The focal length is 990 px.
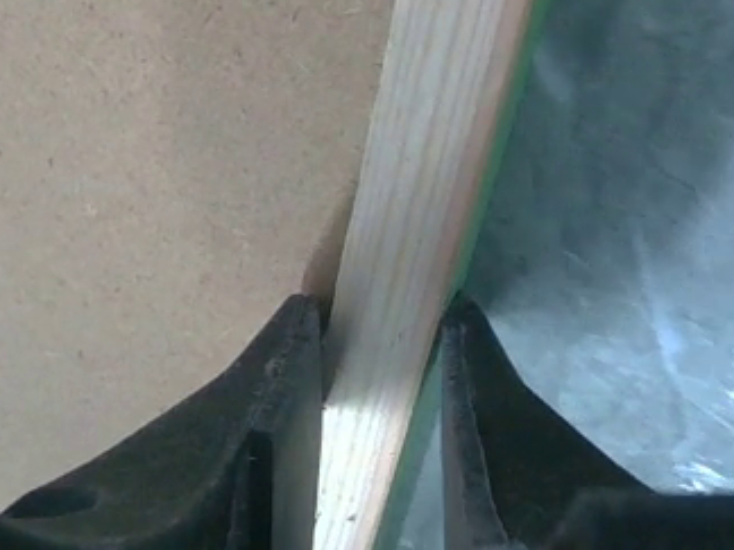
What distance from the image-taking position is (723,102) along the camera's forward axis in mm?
121

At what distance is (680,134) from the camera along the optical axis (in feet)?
0.412

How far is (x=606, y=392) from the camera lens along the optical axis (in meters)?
0.155

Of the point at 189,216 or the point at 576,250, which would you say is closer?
the point at 576,250

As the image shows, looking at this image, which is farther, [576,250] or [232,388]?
[576,250]

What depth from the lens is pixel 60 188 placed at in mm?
175

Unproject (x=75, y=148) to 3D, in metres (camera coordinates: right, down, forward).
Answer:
(-0.049, -0.022, 0.169)

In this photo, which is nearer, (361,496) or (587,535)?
(587,535)

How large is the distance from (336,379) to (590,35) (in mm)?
69

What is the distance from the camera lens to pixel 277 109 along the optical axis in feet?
0.499

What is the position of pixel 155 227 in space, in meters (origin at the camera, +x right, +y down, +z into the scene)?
(-0.037, -0.009, 0.173)

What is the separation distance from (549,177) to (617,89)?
0.056 feet

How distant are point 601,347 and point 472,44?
0.053m

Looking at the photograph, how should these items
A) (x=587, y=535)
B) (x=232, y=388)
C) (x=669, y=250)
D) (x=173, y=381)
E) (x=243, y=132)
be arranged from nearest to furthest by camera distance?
(x=587, y=535) → (x=232, y=388) → (x=669, y=250) → (x=243, y=132) → (x=173, y=381)

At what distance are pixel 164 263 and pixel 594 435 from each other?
0.080 m

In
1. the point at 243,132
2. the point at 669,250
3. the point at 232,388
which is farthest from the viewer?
the point at 243,132

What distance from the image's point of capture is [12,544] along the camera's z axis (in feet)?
0.143

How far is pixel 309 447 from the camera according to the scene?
0.119 metres

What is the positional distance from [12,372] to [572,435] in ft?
0.482

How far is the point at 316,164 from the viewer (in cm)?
15.5

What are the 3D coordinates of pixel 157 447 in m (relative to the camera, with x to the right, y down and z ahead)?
(-0.018, 0.015, 0.090)

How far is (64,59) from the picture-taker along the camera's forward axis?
15.9 cm
